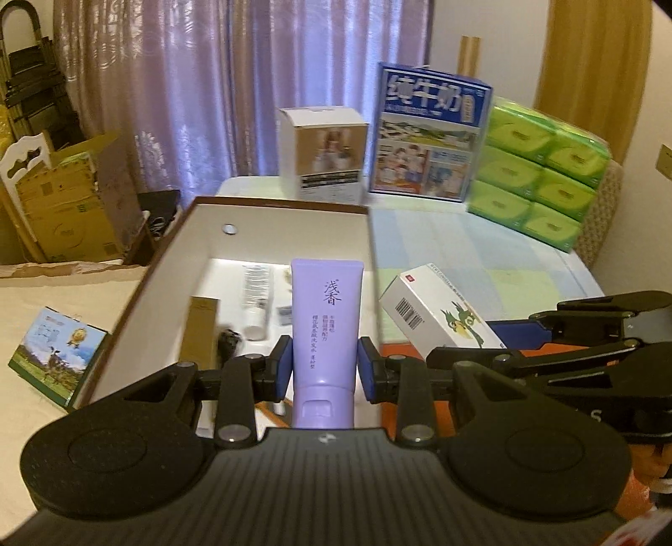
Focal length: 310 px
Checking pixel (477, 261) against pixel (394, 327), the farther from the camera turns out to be pixel (477, 261).
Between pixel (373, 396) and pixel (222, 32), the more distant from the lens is pixel (222, 32).
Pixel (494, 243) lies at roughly 56.1cm from the camera.
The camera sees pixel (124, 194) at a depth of 97.0cm.
